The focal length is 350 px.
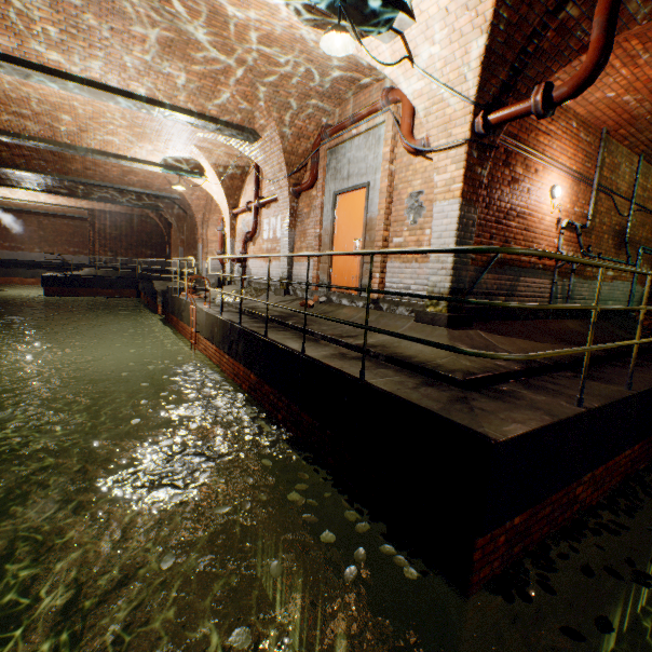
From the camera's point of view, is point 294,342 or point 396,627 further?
point 294,342

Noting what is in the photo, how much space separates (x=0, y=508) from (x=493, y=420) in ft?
39.5

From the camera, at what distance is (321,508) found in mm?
4303

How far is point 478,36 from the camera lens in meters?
4.03

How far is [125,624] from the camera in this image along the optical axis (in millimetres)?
5931

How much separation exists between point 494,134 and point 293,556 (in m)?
6.68

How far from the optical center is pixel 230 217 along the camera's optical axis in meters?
13.2

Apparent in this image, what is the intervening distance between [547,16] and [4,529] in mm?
13841

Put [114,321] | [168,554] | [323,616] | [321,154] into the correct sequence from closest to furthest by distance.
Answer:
[168,554]
[323,616]
[321,154]
[114,321]

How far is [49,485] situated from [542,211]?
1409 cm

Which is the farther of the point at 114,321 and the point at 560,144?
the point at 114,321

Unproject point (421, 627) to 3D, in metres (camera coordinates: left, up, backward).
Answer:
(-0.82, -2.58, -2.97)

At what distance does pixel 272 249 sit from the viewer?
35.1ft

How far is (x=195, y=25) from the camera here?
5378mm

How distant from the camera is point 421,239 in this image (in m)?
5.74

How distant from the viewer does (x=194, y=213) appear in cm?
1691

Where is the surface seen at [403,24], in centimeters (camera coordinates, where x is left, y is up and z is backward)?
(-99, 387, -440)

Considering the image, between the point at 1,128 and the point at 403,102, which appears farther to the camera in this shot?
the point at 1,128

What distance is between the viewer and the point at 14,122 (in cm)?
929

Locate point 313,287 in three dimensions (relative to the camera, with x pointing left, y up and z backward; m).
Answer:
(0.29, 0.94, -8.36)

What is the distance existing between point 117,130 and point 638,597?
1556 cm

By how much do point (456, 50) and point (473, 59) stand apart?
0.27 meters

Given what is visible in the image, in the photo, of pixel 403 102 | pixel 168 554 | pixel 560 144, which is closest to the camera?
pixel 168 554
